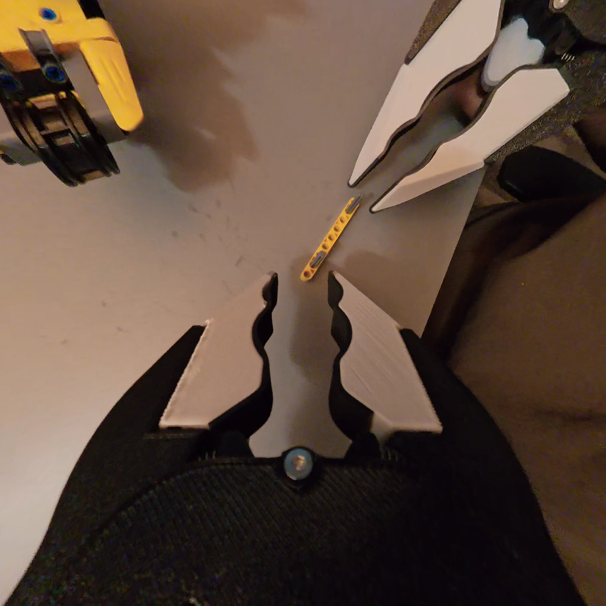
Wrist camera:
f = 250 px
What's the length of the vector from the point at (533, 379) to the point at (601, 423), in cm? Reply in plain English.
The distance of the point at (533, 379) from the point at (601, 423) is about 3.0 cm.

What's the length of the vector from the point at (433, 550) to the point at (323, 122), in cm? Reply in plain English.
The distance of the point at (433, 550) from the point at (323, 122) is about 23.6 cm.

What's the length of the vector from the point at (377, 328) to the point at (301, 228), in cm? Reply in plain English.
The distance of the point at (377, 328) from the point at (301, 228) is about 11.2 cm.

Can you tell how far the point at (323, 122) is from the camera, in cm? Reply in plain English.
The point at (323, 122) lies at roughly 19.6 cm from the camera.

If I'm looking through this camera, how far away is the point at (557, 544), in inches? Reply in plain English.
The point at (557, 544) is at a depth of 4.7 in.

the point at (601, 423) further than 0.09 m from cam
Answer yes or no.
yes

